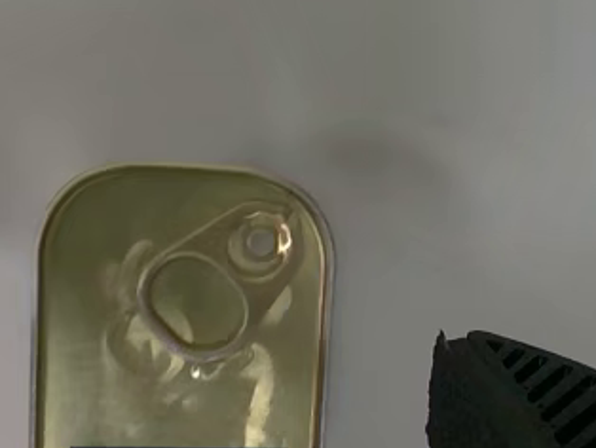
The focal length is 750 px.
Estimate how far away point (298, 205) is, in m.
0.187
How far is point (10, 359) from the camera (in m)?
0.189
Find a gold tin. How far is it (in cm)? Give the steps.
Pixel: (183, 276)
Edge pixels: (34, 416), (319, 426)
Size in the image = √((319 − 34)² + (426 − 416)²) = 285 px
Physical size ≈ 7.2 cm
Depth = focal length × physical size ÷ size in the image = 750 × 7.2 ÷ 285 = 18.9 cm
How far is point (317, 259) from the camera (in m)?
0.188
